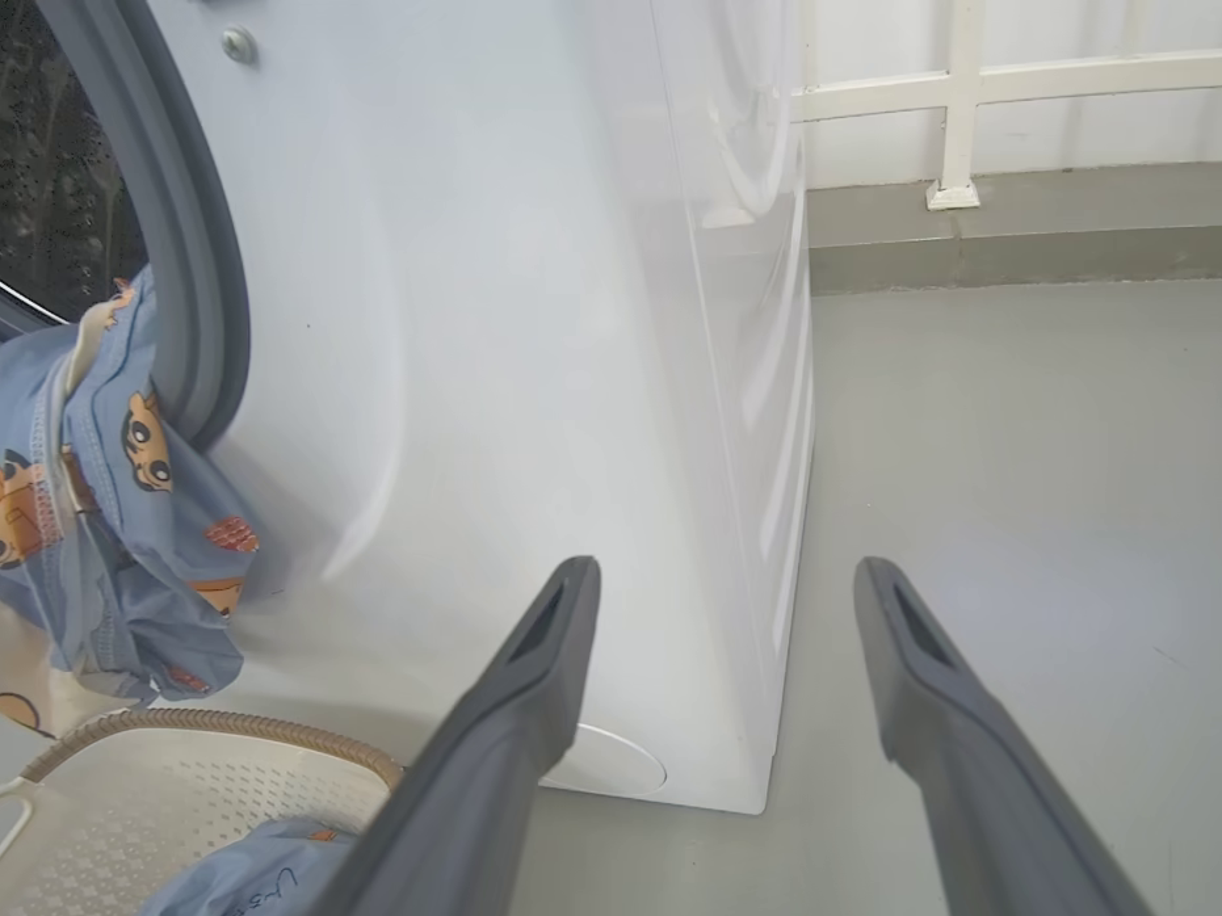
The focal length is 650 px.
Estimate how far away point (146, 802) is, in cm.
40.6
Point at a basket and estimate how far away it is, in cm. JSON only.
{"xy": [155, 785], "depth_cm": 40.7}
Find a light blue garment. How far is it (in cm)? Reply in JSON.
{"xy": [79, 509], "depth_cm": 25.5}
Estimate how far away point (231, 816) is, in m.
0.438
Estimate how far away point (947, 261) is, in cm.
83.9
